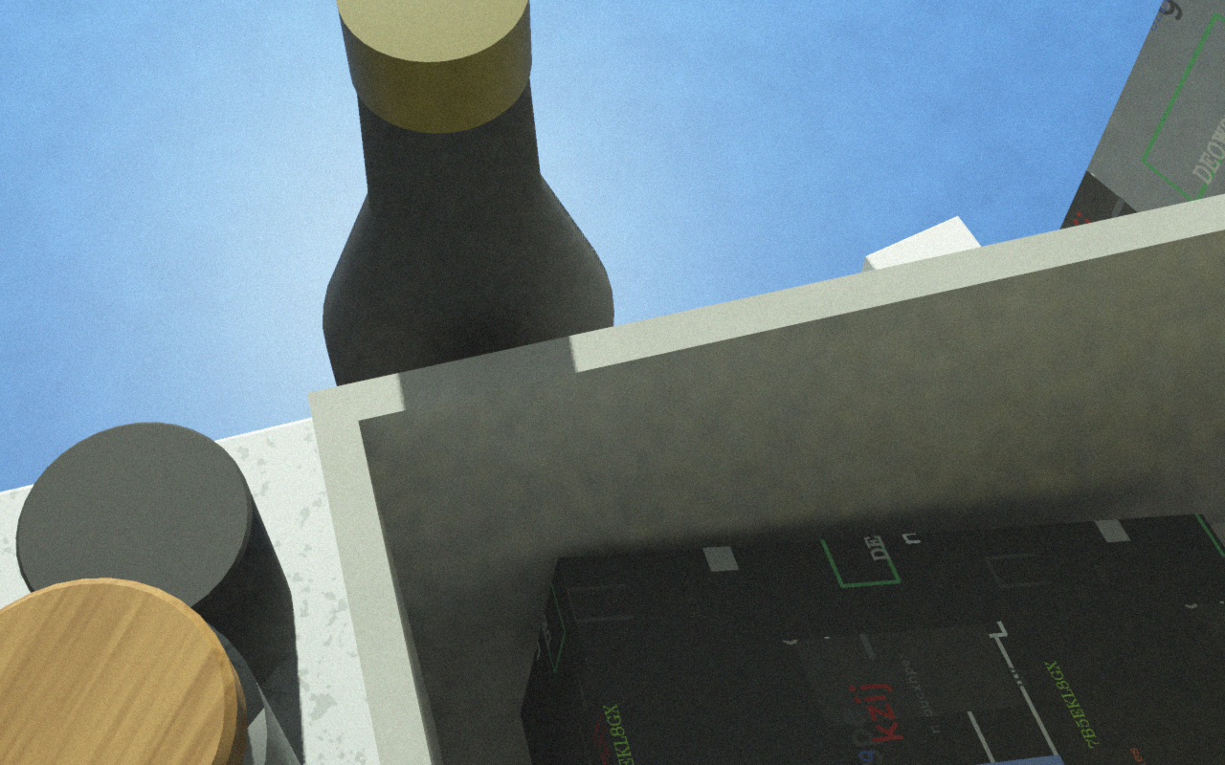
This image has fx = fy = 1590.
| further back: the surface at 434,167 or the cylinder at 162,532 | the cylinder at 162,532 |
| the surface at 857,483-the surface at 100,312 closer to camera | the surface at 857,483 |
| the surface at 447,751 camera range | 419 millimetres |
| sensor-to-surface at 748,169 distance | 1541 millimetres |
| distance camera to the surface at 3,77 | 1581 millimetres |
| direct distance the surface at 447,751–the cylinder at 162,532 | 97 millimetres |
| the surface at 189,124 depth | 1556 millimetres |
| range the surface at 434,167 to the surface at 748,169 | 1300 millimetres |
